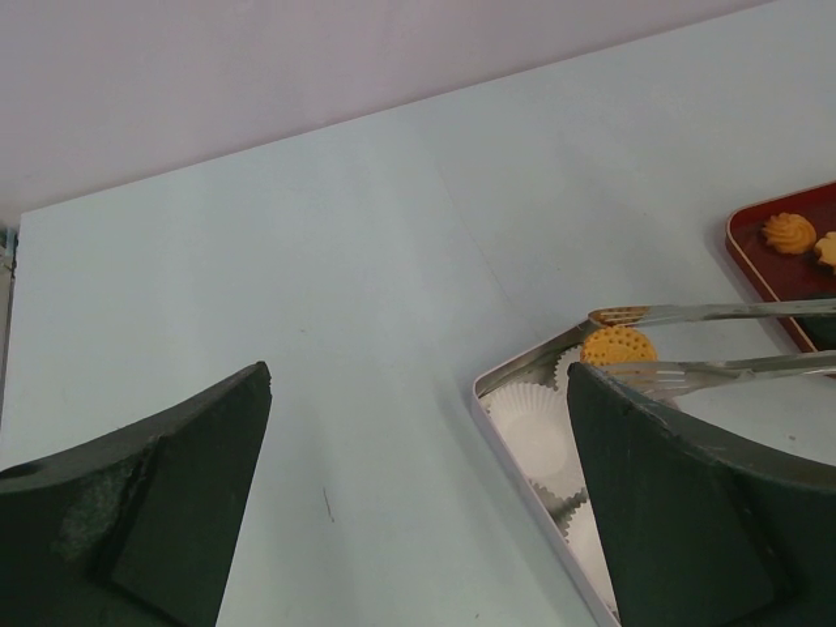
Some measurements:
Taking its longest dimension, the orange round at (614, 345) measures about 0.042 meters.
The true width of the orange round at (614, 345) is 0.024 meters.
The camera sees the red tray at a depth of 0.421 meters.
